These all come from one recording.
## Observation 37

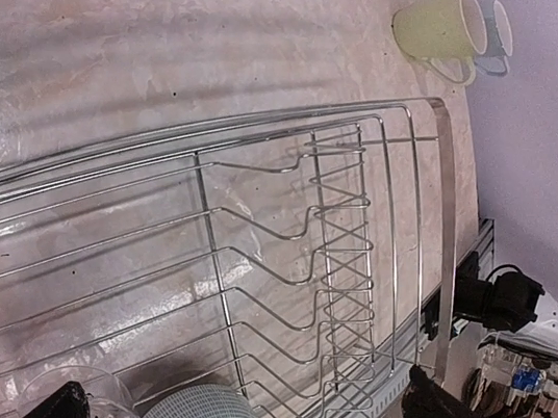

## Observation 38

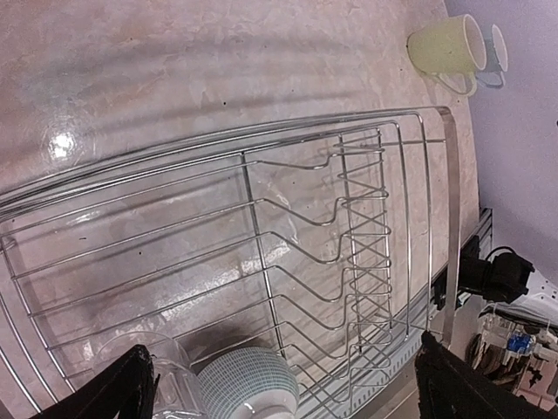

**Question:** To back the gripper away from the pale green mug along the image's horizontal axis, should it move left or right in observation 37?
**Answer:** left

